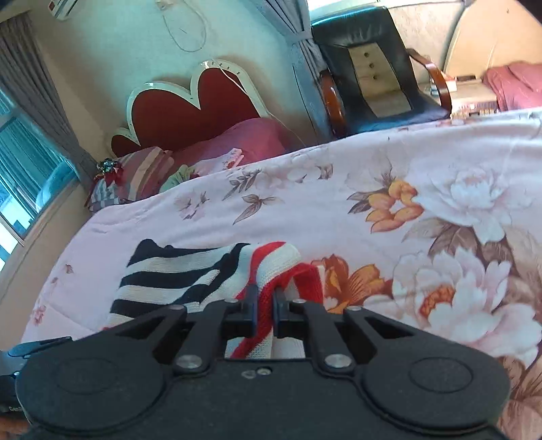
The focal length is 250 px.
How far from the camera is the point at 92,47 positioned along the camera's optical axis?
1.242 m

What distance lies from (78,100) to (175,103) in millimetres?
1192

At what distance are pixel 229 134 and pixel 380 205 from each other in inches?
56.90

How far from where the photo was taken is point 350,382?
0.165 feet

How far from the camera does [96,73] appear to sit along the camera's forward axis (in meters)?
1.433

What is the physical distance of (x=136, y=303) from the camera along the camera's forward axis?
23.6 centimetres

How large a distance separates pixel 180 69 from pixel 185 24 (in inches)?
12.97

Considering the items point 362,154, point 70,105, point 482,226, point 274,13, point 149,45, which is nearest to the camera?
point 482,226

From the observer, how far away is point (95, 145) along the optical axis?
1.825 metres

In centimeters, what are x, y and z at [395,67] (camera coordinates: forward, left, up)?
(99.1, -68.3, 86.1)

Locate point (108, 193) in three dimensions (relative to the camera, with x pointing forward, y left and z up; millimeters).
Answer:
(1425, 1036, 245)

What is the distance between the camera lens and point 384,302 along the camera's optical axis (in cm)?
17.1

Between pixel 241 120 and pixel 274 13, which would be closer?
pixel 274 13

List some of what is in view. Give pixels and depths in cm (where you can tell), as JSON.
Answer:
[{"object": "red heart-shaped headboard", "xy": [190, 108], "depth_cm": 153.0}, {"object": "sweater", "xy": [190, 271]}]

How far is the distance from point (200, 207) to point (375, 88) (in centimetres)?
122.5

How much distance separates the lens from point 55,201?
149.6cm

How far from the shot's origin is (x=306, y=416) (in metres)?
0.042

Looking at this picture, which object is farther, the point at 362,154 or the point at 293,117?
the point at 293,117
